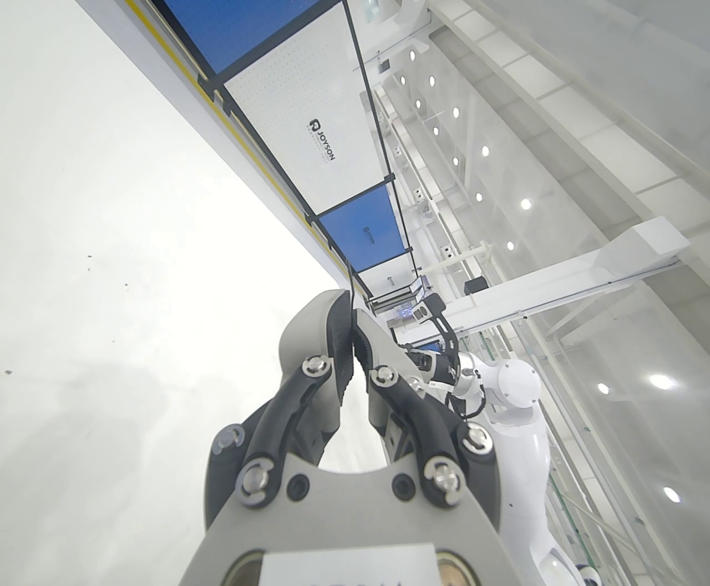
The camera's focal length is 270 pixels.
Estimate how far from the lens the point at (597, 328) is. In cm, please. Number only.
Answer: 370.0
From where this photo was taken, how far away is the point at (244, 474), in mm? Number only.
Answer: 61
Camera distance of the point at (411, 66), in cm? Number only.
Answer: 536.6
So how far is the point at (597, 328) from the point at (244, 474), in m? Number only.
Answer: 5.200
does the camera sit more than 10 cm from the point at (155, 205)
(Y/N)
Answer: Y
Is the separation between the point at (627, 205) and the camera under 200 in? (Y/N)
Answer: Y
